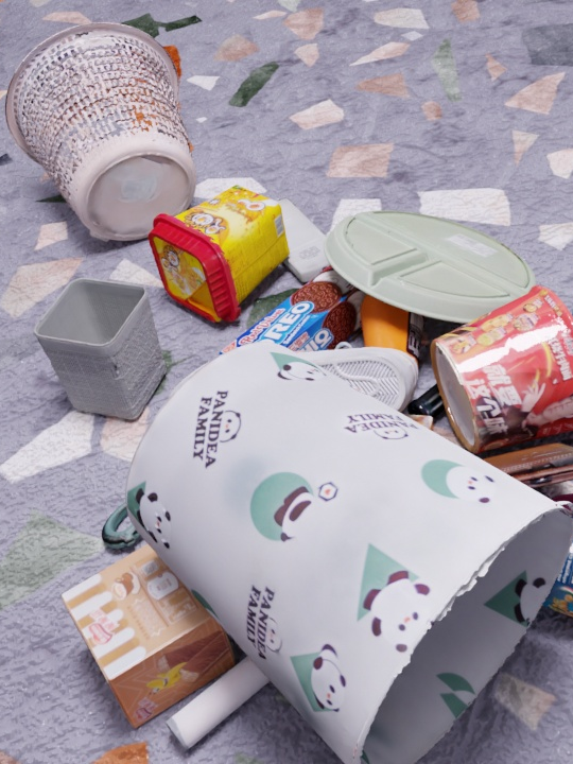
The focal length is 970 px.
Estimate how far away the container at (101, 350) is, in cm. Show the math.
Edge pixels: (102, 280), (103, 416)
Actual size ≈ 13.7 cm
Size in pixels = √((103 − 102)² + (416 − 280)²) = 136 px
Distance = focal length × actual size / size in pixels = 970 × 13.7 / 136 = 97.7 cm
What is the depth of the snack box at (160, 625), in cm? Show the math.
Edge pixels: (108, 566), (187, 696)
Actual size ≈ 12.0 cm
Size in pixels = √((187 − 108)² + (696 − 566)²) = 152 px
Distance = focal length × actual size / size in pixels = 970 × 12.0 / 152 = 76.6 cm
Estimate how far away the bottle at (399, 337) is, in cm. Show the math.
Edge pixels: (410, 312), (404, 404)
Actual size ≈ 9.1 cm
Size in pixels = √((410 − 404)² + (404 − 312)²) = 92 px
Distance = focal length × actual size / size in pixels = 970 × 9.1 / 92 = 95.9 cm
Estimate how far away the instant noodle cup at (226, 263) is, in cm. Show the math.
Edge pixels: (151, 250), (288, 250)
Actual size ≈ 15.1 cm
Size in pixels = 288 − 151 = 137 px
Distance = focal length × actual size / size in pixels = 970 × 15.1 / 137 = 106.9 cm
